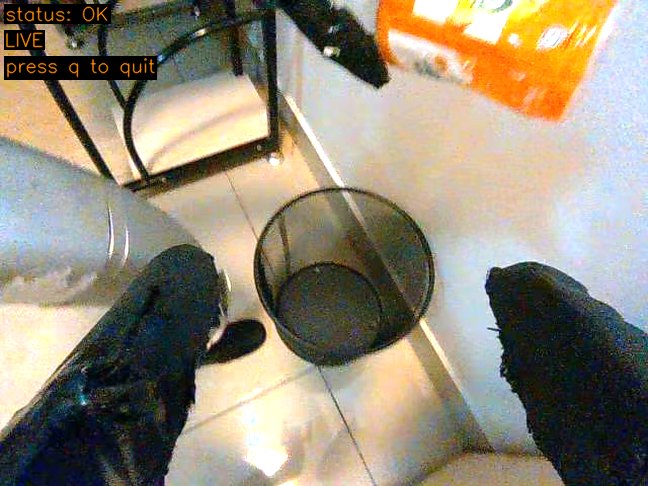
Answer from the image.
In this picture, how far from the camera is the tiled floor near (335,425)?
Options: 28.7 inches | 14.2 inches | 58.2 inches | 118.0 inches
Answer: 28.7 inches
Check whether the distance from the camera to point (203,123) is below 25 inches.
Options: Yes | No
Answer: No
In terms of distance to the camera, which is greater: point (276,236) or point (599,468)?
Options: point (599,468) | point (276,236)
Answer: point (276,236)
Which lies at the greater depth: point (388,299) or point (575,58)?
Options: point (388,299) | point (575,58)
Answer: point (388,299)
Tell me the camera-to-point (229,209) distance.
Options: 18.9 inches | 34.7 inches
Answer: 34.7 inches
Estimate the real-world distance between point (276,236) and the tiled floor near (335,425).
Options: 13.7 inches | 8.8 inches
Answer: 13.7 inches
